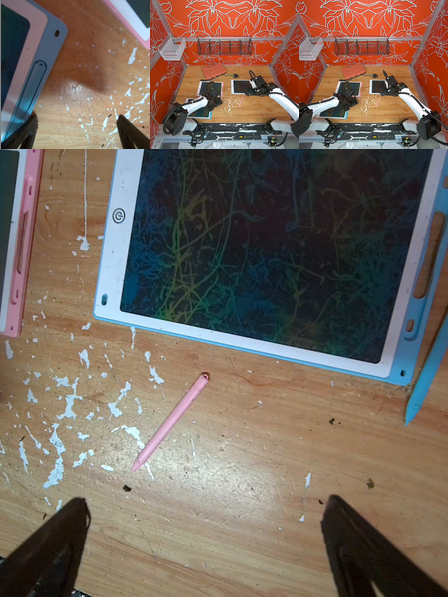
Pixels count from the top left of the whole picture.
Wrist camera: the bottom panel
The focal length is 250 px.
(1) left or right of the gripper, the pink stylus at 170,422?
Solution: Left
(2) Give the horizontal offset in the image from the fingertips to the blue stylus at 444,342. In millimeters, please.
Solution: 180 mm to the right
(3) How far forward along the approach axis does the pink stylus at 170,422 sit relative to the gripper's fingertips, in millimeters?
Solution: 129 mm
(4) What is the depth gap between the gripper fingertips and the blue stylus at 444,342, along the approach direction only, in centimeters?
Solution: 11.8 cm
